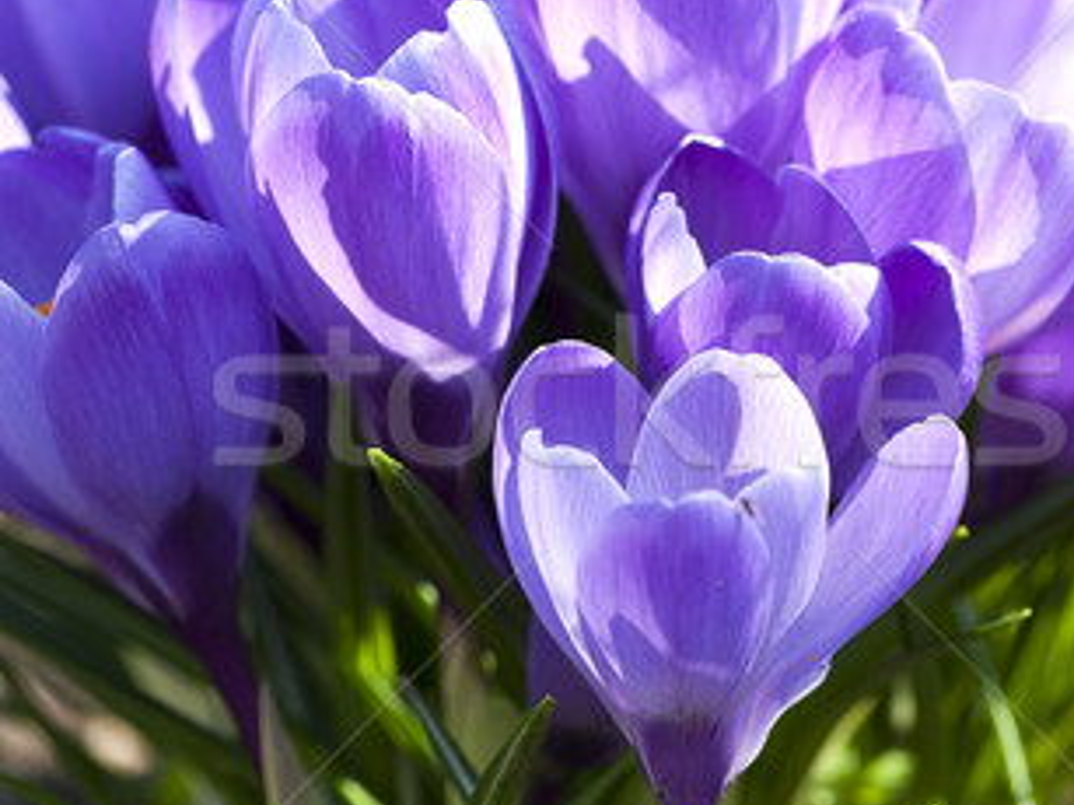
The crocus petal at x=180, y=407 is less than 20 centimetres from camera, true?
no
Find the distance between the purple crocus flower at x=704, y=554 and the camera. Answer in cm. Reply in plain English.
28.2 centimetres or so.
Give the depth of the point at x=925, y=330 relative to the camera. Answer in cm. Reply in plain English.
Approximately 30.1 centimetres.
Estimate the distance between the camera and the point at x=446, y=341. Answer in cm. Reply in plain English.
About 30.5 centimetres.
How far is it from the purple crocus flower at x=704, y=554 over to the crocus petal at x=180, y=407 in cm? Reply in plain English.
About 5.5 centimetres apart.
